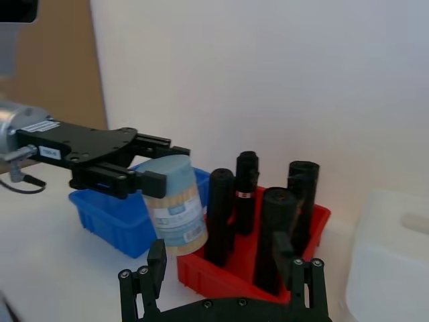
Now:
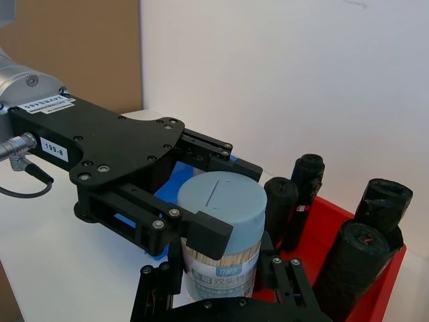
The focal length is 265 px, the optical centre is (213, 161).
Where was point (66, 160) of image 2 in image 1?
[59, 158]
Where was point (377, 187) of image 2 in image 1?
[294, 166]
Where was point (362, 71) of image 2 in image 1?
[280, 85]
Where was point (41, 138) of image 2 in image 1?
[40, 146]
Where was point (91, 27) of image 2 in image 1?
[54, 74]
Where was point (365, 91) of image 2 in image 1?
[285, 100]
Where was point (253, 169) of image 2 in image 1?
[184, 150]
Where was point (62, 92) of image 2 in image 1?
[49, 119]
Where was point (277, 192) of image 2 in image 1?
[217, 178]
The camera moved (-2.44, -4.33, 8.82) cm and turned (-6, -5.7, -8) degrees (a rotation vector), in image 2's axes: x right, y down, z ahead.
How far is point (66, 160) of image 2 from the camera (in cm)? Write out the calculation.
In image 1: (59, 158)
Lens distortion: small
Without the rotation = (59, 158) rotated by (6, 5.7, 8) degrees = (95, 112)
Disparity in y = 112 - 160 = -48 px
Pixels from centre = 112 - 161 = -49 px
Depth = (focal length * move down - pixels from centre * move ahead) / disparity = (265 * (-4.33) - (-49) * 8.82) / (-48) = (-1147.45 - (-432.18)) / (-48) = -715.27 / (-48) = 14.9 cm
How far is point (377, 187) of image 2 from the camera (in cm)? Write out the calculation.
In image 1: (294, 166)
Lens distortion: small
Without the rotation = (294, 166) rotated by (6, 5.7, 8) degrees = (324, 152)
Disparity in x = 324 - 377 = -53 px
Pixels from centre = 324 - 213 = 111 px
Depth = (focal length * move right - pixels from centre * move ahead) / disparity = (265 * (-2.44) - 111 * 8.82) / (-53) = (-646.6 - 979.02) / (-53) = -1625.62 / (-53) = 30.7 cm
